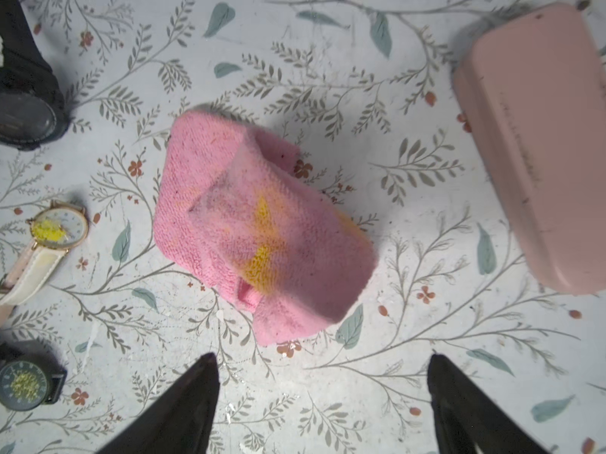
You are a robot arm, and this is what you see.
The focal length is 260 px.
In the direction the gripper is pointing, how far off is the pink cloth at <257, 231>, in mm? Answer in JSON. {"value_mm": 59}
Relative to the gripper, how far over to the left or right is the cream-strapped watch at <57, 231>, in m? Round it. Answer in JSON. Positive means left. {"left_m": 0.21}
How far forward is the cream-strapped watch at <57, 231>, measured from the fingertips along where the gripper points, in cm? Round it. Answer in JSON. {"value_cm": 11}
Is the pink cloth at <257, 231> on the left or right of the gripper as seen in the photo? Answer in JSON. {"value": "left"}
